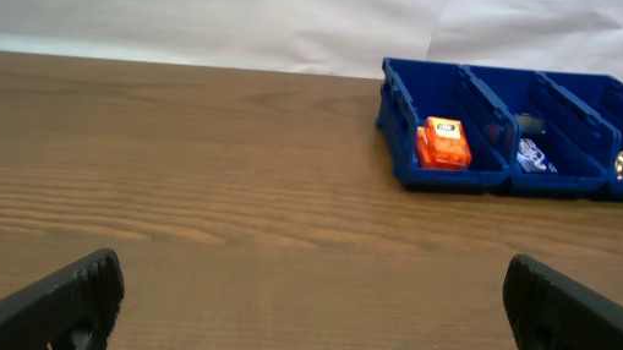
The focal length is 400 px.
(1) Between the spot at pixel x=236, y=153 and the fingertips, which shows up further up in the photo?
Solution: The spot at pixel x=236, y=153 is further up in the photo.
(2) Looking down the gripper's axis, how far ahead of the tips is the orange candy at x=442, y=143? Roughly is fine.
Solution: Close to 0.28 m.
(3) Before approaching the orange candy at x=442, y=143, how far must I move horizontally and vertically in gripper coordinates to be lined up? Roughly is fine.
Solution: Move the gripper 0.12 m right and 0.11 m down.
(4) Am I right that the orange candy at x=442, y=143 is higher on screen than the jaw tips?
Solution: Yes.
